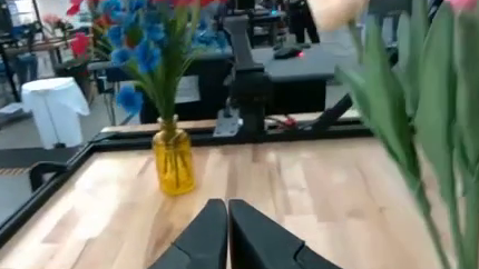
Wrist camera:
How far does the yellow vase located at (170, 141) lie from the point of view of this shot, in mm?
587 millimeters.
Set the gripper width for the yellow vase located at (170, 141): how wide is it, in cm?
5.9 centimeters.
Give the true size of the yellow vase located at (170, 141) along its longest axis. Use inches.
4.9 inches.
